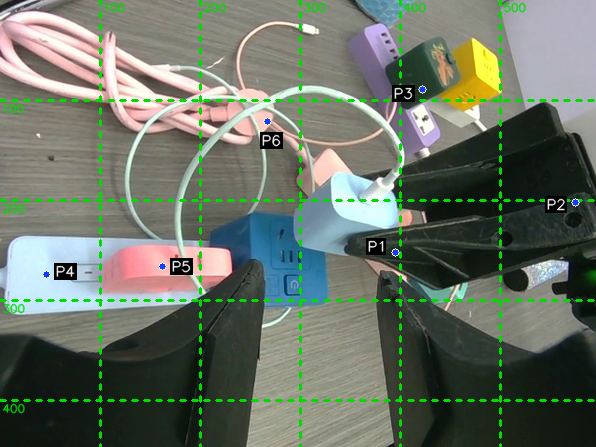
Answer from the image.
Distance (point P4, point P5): 7.4 centimetres
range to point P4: 23.6 centimetres
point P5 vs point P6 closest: point P5
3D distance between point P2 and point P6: 22.4 centimetres
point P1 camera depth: 21.9 centimetres
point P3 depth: 44.2 centimetres
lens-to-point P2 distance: 18.2 centimetres
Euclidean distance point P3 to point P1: 29.1 centimetres
